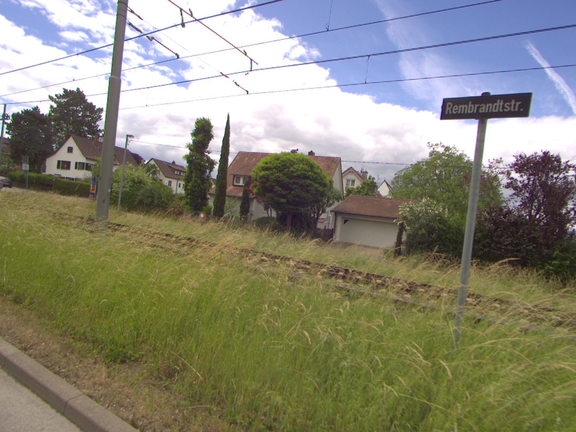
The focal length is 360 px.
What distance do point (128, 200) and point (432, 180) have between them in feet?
105

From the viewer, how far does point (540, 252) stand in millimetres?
16503

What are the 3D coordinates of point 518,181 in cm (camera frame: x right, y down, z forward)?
(1194, -169, 1800)

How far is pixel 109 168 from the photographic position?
9057 millimetres

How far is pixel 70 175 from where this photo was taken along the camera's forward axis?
63.8 m

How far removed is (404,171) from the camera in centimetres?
3754

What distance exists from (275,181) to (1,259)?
61.3ft

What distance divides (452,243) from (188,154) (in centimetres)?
2251

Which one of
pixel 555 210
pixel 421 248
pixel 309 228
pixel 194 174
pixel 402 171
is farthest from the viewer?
pixel 402 171

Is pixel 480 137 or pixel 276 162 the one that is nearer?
pixel 480 137

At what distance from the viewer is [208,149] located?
106 ft

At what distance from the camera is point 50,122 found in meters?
80.4

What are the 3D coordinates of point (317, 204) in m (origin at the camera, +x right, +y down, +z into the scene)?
(2.46, -0.91, 29.59)

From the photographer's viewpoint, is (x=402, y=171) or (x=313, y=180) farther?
(x=402, y=171)

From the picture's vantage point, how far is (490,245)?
678 inches

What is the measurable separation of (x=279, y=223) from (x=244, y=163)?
17.3m

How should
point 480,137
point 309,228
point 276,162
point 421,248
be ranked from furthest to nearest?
point 309,228
point 276,162
point 421,248
point 480,137

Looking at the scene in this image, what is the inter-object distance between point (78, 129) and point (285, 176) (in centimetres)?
7200

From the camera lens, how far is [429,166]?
34.6m

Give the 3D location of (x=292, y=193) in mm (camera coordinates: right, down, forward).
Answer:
(308, -1511, 25304)

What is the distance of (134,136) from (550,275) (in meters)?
28.5

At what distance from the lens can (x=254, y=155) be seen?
43.3 meters
